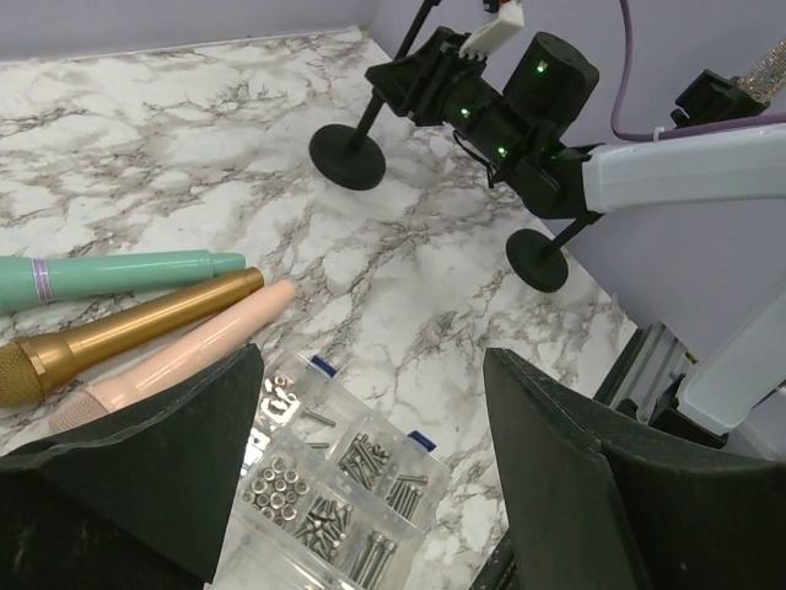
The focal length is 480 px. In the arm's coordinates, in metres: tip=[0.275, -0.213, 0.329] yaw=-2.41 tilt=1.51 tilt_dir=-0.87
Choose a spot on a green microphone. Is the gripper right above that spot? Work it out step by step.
Green microphone: pixel (31, 282)
Going straight down, the gripper lands at: (220, 534)
Gap right in the picture ≈ -0.184 m
Gap up in the picture ≈ 0.159 m
Picture right, in the arm's axes = (cos(yaw), sin(yaw)) = (cos(-2.41), sin(-2.41)) = (-0.744, -0.668)
Picture up, in the arm's axes = (-sin(yaw), cos(yaw)) = (0.668, -0.744)
Move = gap right × picture right + gap up × picture up = -0.184 × (-0.744, -0.668) + 0.159 × (0.668, -0.744) = (0.243, 0.005) m
Goal = tip + move = (0.275, -0.213) + (0.243, 0.005) = (0.518, -0.208) m
Distance to move = √(0.243² + 0.005²) = 0.243 m
Lined up (within 0.02 m)? 0.243 ≥ 0.02, so no
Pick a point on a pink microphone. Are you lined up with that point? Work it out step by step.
Pink microphone: pixel (205, 344)
Going straight down, the gripper lands at: (220, 534)
Gap right in the picture ≈ -0.047 m
Gap up in the picture ≈ 0.143 m
Picture right, in the arm's axes = (cos(yaw), sin(yaw)) = (cos(-2.41), sin(-2.41)) = (-0.744, -0.668)
Picture up, in the arm's axes = (-sin(yaw), cos(yaw)) = (0.668, -0.744)
Move = gap right × picture right + gap up × picture up = -0.047 × (-0.744, -0.668) + 0.143 × (0.668, -0.744) = (0.130, -0.075) m
Goal = tip + move = (0.275, -0.213) + (0.130, -0.075) = (0.405, -0.288) m
Distance to move = √(0.130² + (-0.075)²) = 0.150 m
Lined up (within 0.02 m)? 0.150 ≥ 0.02, so no
